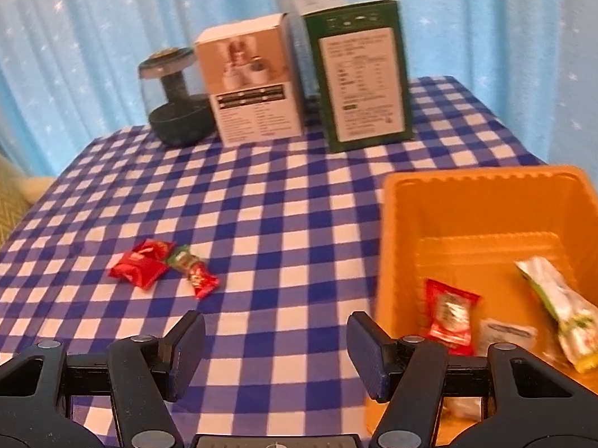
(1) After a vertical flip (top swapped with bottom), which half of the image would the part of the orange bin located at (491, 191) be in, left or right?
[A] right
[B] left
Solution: A
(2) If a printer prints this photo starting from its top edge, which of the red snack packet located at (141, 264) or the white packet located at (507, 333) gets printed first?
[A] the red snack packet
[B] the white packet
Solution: A
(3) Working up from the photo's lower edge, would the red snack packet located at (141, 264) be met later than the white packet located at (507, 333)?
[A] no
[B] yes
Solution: B
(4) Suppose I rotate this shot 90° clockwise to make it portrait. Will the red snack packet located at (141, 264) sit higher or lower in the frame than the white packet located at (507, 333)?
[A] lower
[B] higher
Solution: B
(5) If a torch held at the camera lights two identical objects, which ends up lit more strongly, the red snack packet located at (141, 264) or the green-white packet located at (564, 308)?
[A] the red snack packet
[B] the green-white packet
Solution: B
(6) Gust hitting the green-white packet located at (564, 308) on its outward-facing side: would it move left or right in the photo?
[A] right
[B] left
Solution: B
